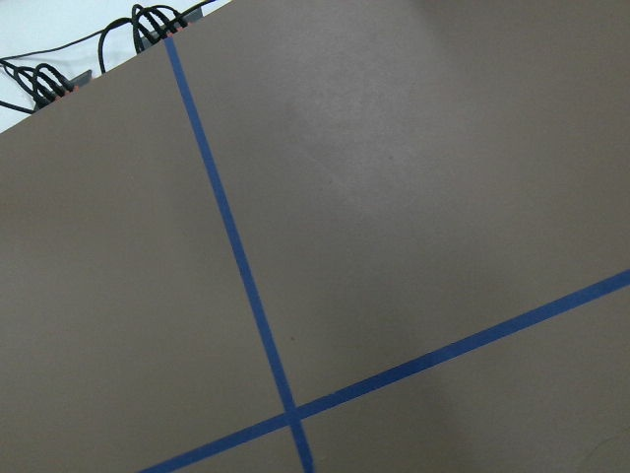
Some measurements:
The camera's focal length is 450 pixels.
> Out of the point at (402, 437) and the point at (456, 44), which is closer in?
The point at (402, 437), it seems.
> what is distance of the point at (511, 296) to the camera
I'd estimate 0.347 m.
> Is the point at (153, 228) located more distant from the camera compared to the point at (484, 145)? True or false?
True
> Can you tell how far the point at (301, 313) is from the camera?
Approximately 0.383 m.
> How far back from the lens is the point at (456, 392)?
It's roughly 0.342 m from the lens.
